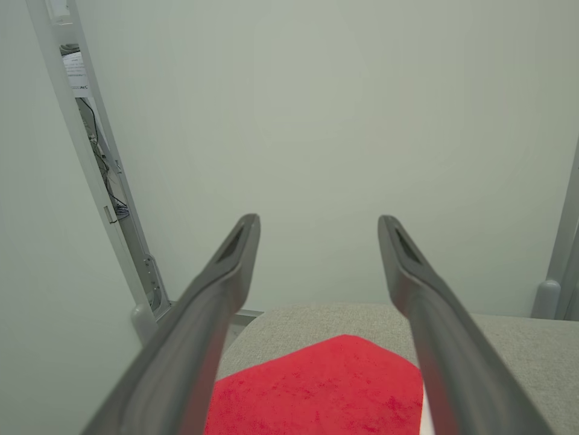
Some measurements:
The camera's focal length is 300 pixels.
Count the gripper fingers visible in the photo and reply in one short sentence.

There are two gripper fingers visible.

Measure how far the surface at [559, 337] and the spot near [316, 393] are from each other.

Best guess: 0.281 metres.

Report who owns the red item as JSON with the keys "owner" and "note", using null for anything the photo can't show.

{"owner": null, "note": "The photo does not show who owns the red item."}

Please tell me the depth of the surface at [459, 246] as seen from the camera.

About 0.567 metres.

The surface at [23, 113] closer than the spot near [316, 393]?

no

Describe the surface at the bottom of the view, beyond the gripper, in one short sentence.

It is a grey, speckled surface in front of plain pale panels.

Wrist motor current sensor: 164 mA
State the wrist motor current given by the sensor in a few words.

164 mA

Camera distance of the surface at [566, 84]?

It's roughly 0.410 metres from the lens.

